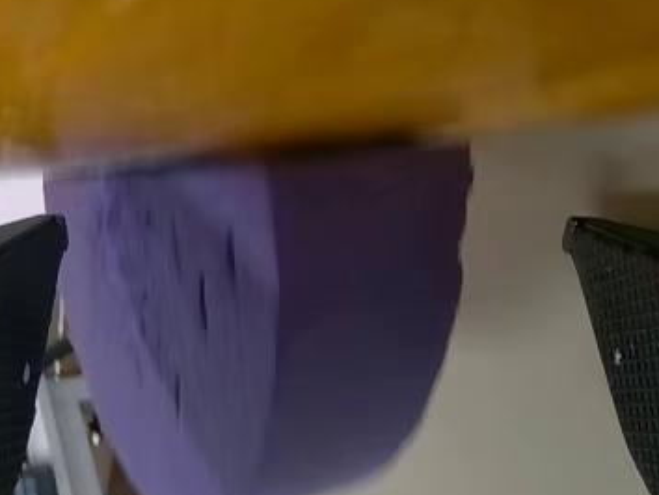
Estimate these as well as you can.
[request] please estimate depth for the purple disc at column 261, row 330
Report lengths in centimetres. Leave out the unit.
[reply] 7.8
[request] How far does the surface at column 306, row 267 lie from the point of view of this shot (centimetres)? Leave out the unit.
[reply] 7.4
[request] For this photo, is the surface at column 602, row 343 or the surface at column 283, row 294 closer to the camera?
[reply] surface at column 283, row 294
[request] Could you check if the surface at column 406, row 348 is closer to the camera than 4 cm? (yes/no)
[reply] No.
[request] I'm wondering how far the surface at column 306, row 267 is from the purple disc at column 261, row 330. Report lengths in centimetres. Leave out the unit.
[reply] 0.9
[request] What's the camera depth reading for the surface at column 34, row 246 (centimetres)? Leave out the unit.
[reply] 8.4
[request] The surface at column 190, row 294: more than 6 cm from the lens or not? (yes/no)
[reply] Yes.
[request] How far into the scene is the surface at column 393, row 330, counting from the camera (centimetres)? Leave out the unit.
[reply] 8.5
